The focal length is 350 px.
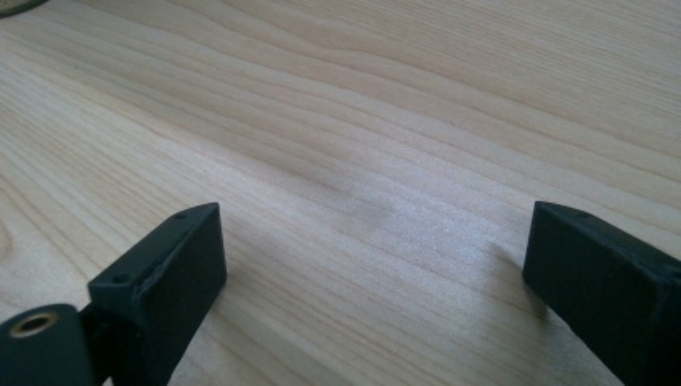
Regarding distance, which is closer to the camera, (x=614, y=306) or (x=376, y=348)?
(x=614, y=306)

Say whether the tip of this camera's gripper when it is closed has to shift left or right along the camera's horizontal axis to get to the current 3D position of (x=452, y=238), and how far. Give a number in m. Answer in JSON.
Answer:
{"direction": "right", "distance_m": 0.036}

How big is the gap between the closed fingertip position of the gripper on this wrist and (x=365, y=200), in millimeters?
35

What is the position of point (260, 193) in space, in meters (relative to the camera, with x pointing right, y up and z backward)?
(-0.034, 0.000, -0.149)

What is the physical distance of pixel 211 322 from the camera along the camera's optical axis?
124 millimetres

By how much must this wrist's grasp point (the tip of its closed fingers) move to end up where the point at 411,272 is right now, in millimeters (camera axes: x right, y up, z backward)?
(18, -23, -20)

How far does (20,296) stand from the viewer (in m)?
0.129

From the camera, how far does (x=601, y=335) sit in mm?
73

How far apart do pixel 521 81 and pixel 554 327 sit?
121 mm

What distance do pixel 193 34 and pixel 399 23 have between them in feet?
0.392

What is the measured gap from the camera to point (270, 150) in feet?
0.525

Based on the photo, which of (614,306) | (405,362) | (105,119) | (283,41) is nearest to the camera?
(614,306)

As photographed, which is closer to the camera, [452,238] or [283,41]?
[452,238]

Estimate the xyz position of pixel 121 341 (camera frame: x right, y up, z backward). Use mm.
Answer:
(-38, -26, -61)

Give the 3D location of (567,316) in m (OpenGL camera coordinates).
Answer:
(0.055, -0.030, -0.084)

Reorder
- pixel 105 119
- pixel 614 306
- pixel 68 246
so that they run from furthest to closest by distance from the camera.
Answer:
1. pixel 105 119
2. pixel 68 246
3. pixel 614 306

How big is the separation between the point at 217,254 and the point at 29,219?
0.110m

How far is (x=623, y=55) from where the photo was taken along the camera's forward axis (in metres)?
0.188

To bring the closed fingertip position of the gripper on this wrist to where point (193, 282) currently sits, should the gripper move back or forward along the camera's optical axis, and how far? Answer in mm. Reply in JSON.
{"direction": "back", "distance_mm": 34}

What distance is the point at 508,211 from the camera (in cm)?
14.4

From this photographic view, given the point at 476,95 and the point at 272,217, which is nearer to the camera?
the point at 272,217

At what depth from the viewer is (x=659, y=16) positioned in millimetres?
204

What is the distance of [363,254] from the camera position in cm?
13.6

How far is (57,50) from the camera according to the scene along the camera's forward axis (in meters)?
0.195

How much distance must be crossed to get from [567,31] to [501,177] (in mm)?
115

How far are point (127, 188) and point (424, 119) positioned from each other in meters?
0.138

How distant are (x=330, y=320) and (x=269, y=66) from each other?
13.4cm
